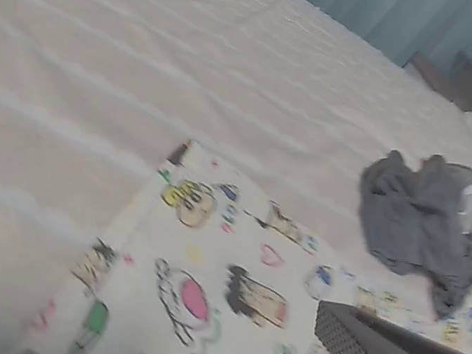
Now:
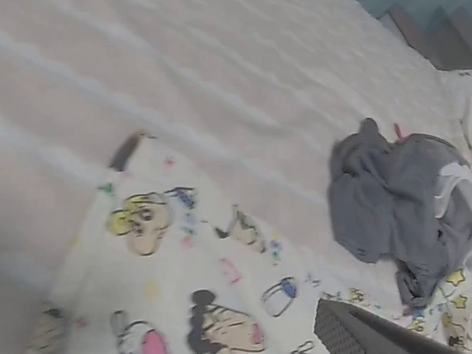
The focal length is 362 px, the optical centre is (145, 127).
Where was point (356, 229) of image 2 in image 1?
[387, 241]
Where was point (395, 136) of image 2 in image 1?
[420, 165]
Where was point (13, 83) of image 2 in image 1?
[87, 103]
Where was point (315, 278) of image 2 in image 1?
[349, 272]
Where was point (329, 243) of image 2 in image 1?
[362, 253]
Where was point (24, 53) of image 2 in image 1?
[94, 81]
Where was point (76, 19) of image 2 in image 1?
[133, 59]
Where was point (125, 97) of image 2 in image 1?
[177, 120]
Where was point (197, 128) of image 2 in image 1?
[239, 148]
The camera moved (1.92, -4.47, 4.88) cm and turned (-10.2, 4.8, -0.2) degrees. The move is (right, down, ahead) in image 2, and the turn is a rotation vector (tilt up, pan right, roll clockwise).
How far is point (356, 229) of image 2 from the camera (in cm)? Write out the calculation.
Match in image 1: (387, 241)
Lens distortion: too large to triangulate
Depth ≈ 34.2 cm
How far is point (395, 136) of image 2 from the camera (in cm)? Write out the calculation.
Match in image 1: (420, 165)
Lens distortion: too large to triangulate
Depth ≈ 57.8 cm
